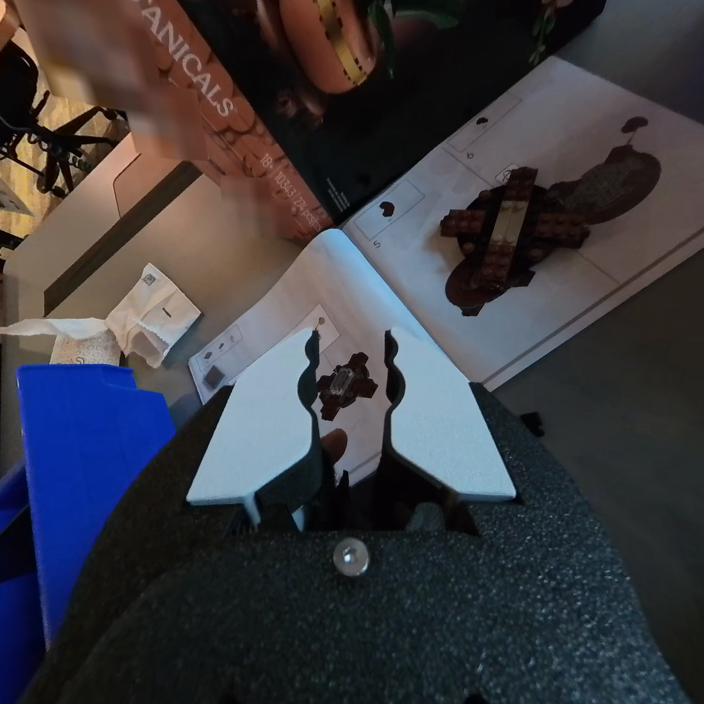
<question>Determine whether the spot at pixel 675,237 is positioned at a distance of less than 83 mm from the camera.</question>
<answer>No</answer>
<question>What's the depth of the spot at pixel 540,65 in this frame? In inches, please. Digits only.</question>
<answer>8.6</answer>
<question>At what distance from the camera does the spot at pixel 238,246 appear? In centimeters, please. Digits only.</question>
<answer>29.9</answer>
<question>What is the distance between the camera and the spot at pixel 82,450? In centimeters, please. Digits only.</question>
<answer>18.6</answer>
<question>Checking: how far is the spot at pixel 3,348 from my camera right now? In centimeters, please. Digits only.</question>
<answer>43.6</answer>
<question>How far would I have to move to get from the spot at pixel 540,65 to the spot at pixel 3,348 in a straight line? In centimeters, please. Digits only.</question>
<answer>72.1</answer>
